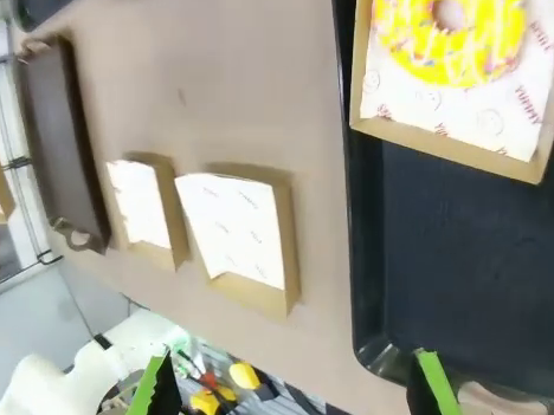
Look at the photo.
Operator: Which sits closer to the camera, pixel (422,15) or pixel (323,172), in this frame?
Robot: Pixel (422,15).
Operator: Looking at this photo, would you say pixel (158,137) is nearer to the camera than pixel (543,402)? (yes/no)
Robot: No.
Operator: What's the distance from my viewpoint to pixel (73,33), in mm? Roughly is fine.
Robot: 576mm.
